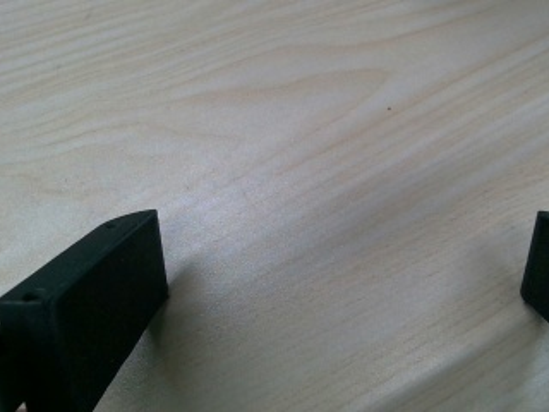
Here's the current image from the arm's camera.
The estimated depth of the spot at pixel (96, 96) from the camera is 17 cm.
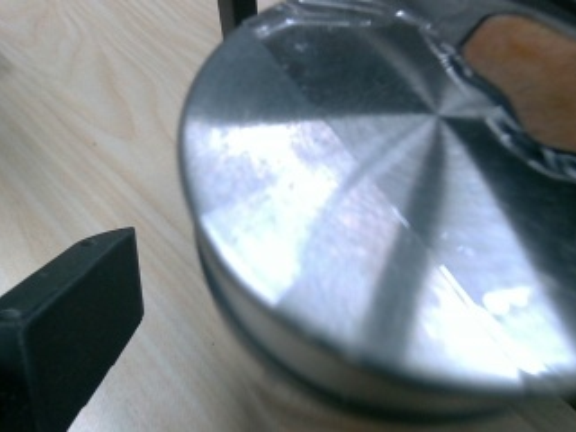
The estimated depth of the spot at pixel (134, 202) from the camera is 21 cm.
